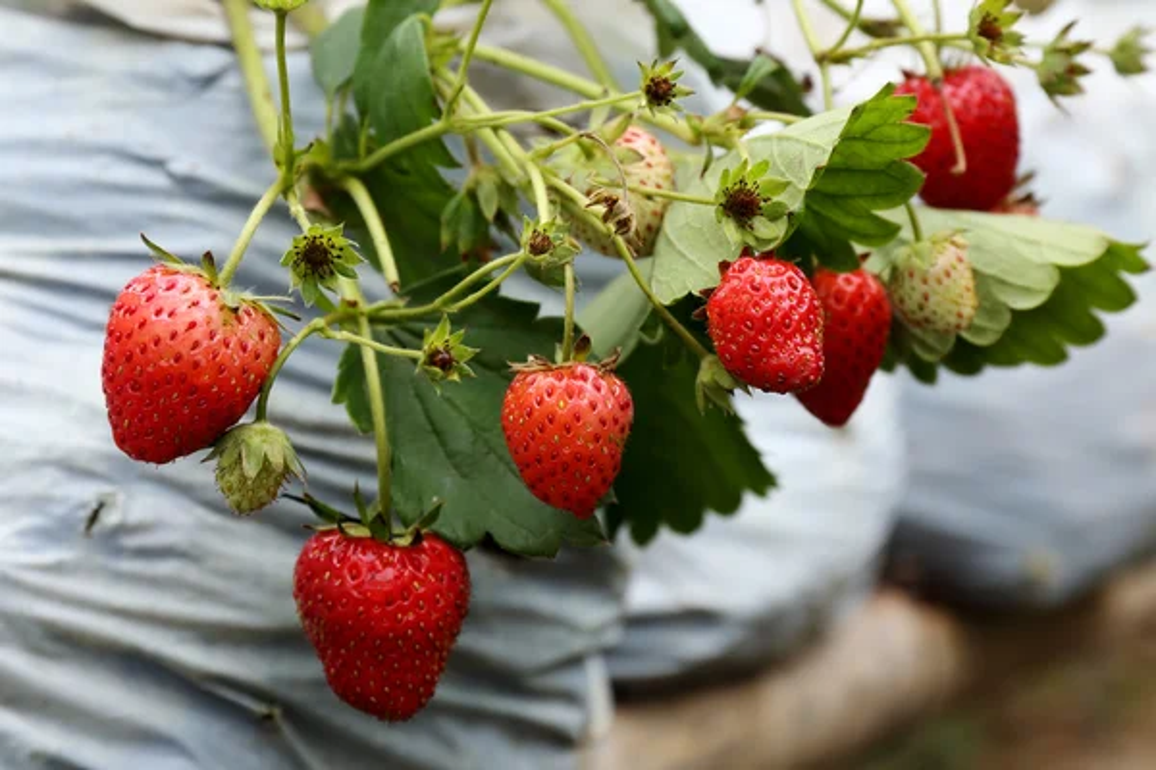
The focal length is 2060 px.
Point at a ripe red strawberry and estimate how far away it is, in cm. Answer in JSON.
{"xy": [182, 362], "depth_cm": 37.3}
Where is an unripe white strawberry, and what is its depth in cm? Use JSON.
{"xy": [638, 205], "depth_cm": 41.1}
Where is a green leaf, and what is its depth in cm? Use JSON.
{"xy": [465, 434], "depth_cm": 42.3}
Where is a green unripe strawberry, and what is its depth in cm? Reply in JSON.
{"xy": [935, 285], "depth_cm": 42.2}
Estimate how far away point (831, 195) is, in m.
0.409
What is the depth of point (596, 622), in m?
0.527
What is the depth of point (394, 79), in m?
0.427
